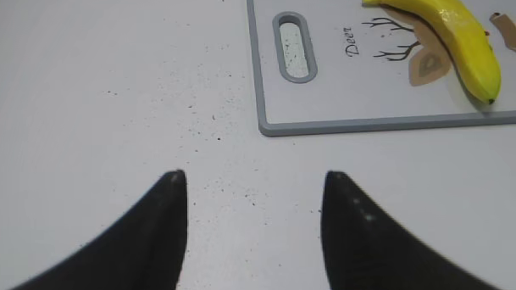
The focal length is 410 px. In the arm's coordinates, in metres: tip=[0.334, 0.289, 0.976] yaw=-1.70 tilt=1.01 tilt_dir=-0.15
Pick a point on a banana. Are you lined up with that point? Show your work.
Banana: pixel (462, 34)
Spot straight below the gripper: below the image
Offset right in the image ≈ 0.216 m
Offset up in the image ≈ 0.253 m
Image right, in the arm's axes = (cos(yaw), sin(yaw)) = (cos(-1.70), sin(-1.70)) = (-0.129, -0.992)
Image up, in the arm's axes = (-sin(yaw), cos(yaw)) = (0.992, -0.129)
Move = offset right × image right + offset up × image up = 0.216 × (-0.129, -0.992) + 0.253 × (0.992, -0.129) = (0.223, -0.247) m
Goal = tip + move = (0.334, 0.289) + (0.223, -0.247) = (0.557, 0.042) m
Distance to move = √(0.223² + (-0.247)²) = 0.333 m
Lined up (within 0.02 m)? 0.333 ≥ 0.02, so no
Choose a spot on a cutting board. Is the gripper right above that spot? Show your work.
Cutting board: pixel (360, 82)
Spot straight below the gripper: below the image
Offset right in the image ≈ 0.118 m
Offset up in the image ≈ 0.214 m
Image right, in the arm's axes = (cos(yaw), sin(yaw)) = (cos(-1.70), sin(-1.70)) = (-0.129, -0.992)
Image up, in the arm's axes = (-sin(yaw), cos(yaw)) = (0.992, -0.129)
Move = offset right × image right + offset up × image up = 0.118 × (-0.129, -0.992) + 0.214 × (0.992, -0.129) = (0.197, -0.145) m
Goal = tip + move = (0.334, 0.289) + (0.197, -0.145) = (0.531, 0.144) m
Distance to move = √(0.197² + (-0.145)²) = 0.245 m
Lined up (within 0.02 m)? 0.245 ≥ 0.02, so no
